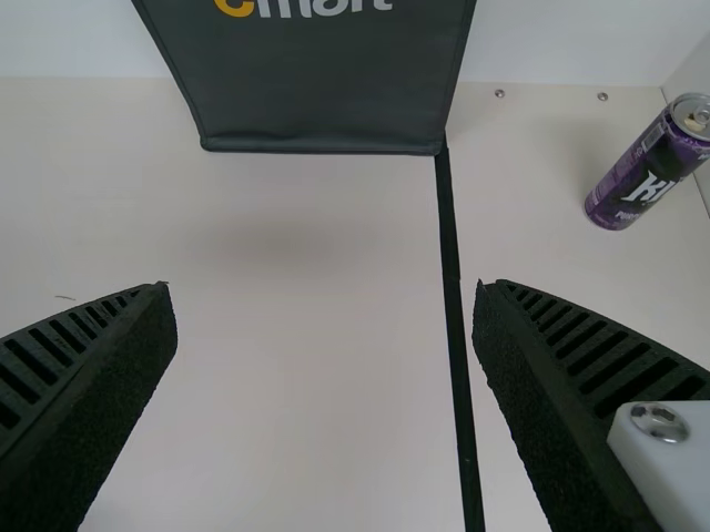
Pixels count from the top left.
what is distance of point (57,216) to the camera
approximately 49.7 centimeters
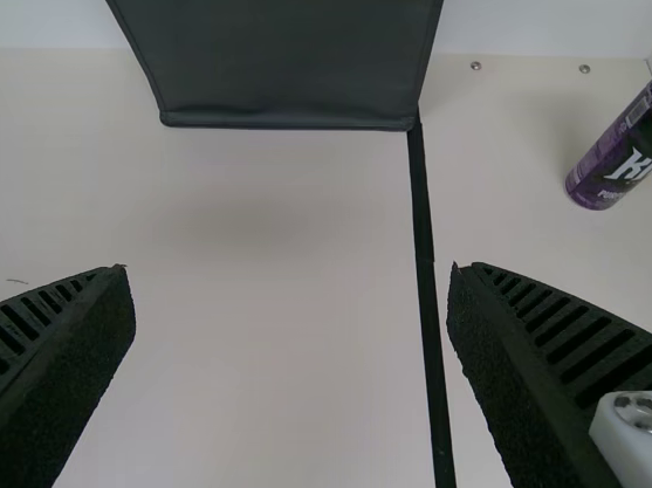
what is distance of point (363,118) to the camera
approximately 53.1 centimeters
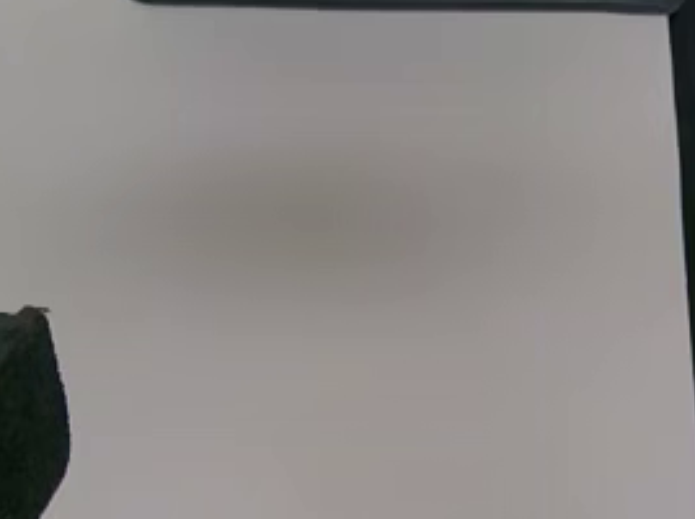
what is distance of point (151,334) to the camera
approximately 47.6 centimeters
